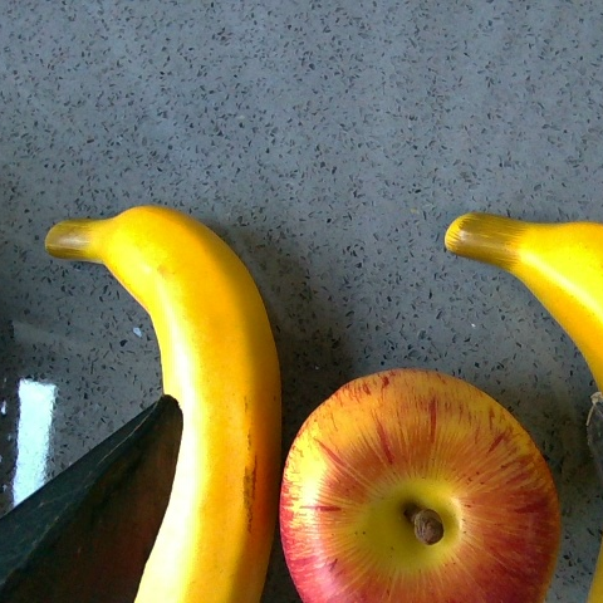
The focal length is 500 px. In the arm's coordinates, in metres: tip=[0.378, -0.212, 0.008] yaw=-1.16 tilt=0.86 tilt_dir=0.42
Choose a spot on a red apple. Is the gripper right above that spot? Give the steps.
Red apple: at (420, 489)
Spot straight below the gripper: (370, 423)
Error right in the picture ≈ 0.012 m
Error up in the picture ≈ -0.015 m
Picture right, in the arm's axes = (cos(yaw), sin(yaw)) = (cos(-1.16), sin(-1.16)) = (0.399, -0.917)
Picture up, in the arm's axes = (-sin(yaw), cos(yaw)) = (0.917, 0.399)
Move = error right · picture right + error up · picture up = 0.012 · (0.399, -0.917) + (-0.015) · (0.917, 0.399) = (-0.009, -0.017) m
Goal = tip + move = (0.378, -0.212) + (-0.009, -0.017) = (0.369, -0.229) m
Length of the move = √((-0.009)² + (-0.017)²) = 0.019 m
Lined up (within 0.02 m)? 0.019 < 0.02, so yes
